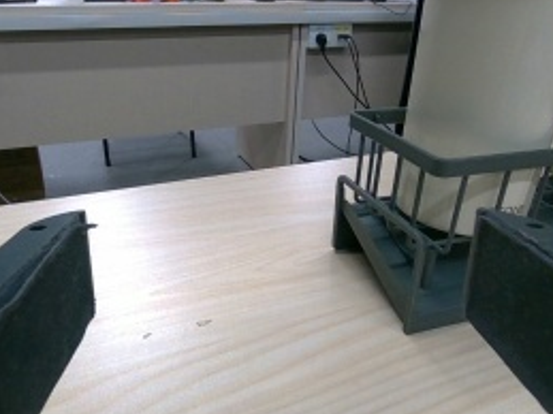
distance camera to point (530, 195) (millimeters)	267
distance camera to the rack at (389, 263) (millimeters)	286
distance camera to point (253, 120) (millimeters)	1689
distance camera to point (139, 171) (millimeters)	2129
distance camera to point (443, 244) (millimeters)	266
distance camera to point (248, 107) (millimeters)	1662
